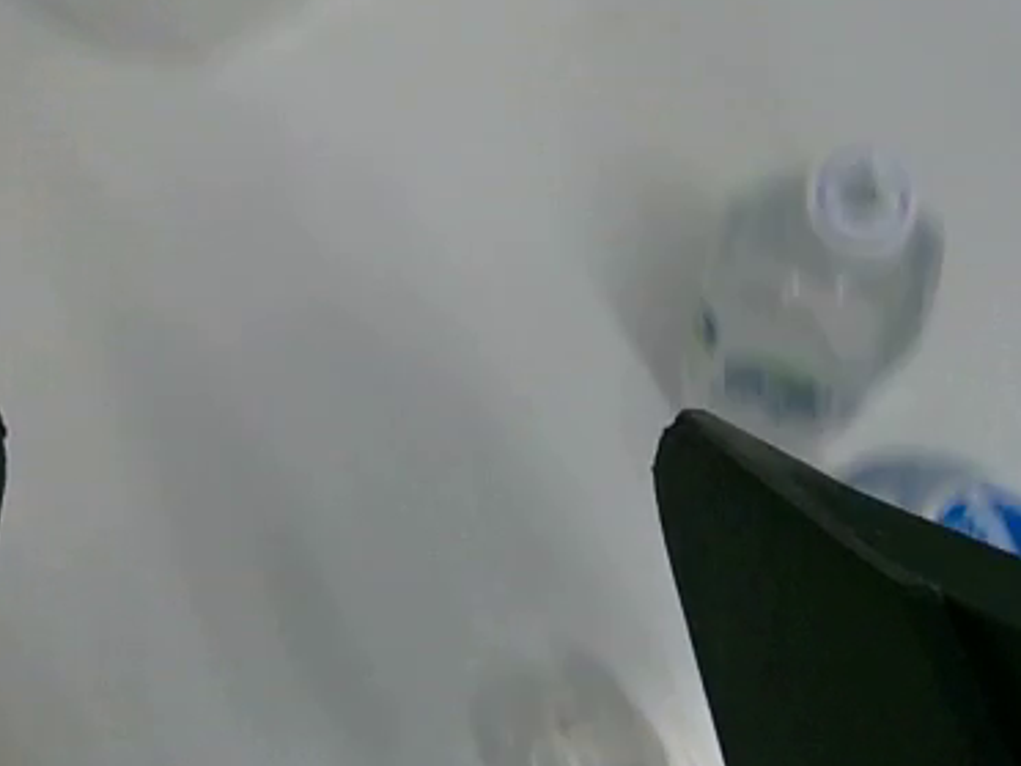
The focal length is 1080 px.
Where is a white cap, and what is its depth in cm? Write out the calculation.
Position in the image: (863, 193)
Edge pixels: (861, 146), (861, 256)
Apparent size = 256 − 146 = 110 px
Actual size ≈ 3.0 cm
Depth = focal length × actual size ÷ apparent size = 1080 × 3.0 ÷ 110 = 29.5 cm
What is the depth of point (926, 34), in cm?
50.0
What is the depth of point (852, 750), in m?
0.09
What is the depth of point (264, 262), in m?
0.53
